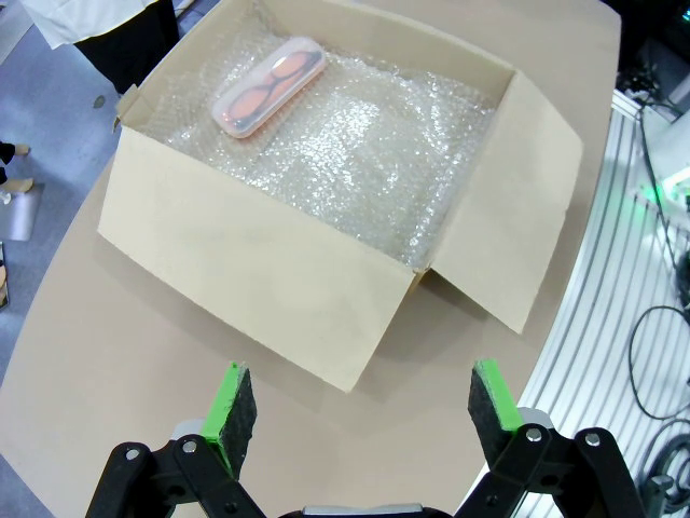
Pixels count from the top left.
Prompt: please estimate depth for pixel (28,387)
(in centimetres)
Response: About 39.7 centimetres

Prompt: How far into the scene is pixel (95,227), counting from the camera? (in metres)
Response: About 0.445 metres

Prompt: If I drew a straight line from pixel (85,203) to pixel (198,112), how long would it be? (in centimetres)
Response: About 20.3 centimetres

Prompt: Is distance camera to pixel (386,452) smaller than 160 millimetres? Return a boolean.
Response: False

